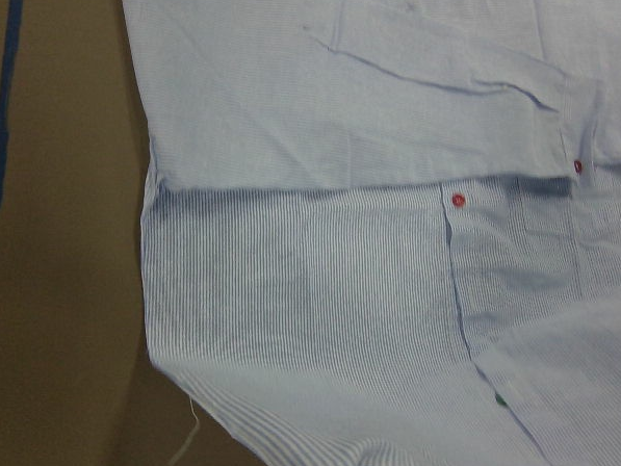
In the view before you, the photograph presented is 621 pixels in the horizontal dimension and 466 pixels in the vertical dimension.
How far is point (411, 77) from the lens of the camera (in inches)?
16.47

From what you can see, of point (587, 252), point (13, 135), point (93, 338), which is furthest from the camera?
point (587, 252)

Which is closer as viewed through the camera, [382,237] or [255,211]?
[255,211]

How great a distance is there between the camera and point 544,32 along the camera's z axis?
470mm

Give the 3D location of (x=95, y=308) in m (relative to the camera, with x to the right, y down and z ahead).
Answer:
(-0.140, 0.049, 0.315)

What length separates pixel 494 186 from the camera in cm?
41.5

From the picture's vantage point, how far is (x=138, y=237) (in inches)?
12.87

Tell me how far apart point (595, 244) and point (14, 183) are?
0.469m

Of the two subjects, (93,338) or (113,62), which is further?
(113,62)

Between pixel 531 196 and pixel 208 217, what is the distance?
0.280 m

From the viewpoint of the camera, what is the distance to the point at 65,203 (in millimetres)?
329

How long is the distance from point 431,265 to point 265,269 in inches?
5.21

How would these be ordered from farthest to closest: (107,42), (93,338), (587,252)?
(587,252), (107,42), (93,338)

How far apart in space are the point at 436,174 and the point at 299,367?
0.654 feet

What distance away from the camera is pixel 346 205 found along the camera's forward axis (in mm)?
370

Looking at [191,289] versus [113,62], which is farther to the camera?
[113,62]

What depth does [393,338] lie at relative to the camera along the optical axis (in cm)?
34.2

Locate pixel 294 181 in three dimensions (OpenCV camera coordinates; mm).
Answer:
(-12, -38, 359)

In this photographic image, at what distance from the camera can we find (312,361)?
313 mm

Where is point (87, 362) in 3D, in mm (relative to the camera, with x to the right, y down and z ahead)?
(-142, 83, 309)

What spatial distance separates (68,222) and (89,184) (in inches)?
1.15

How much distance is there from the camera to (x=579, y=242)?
16.84 inches

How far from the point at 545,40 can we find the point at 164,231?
40.1 centimetres
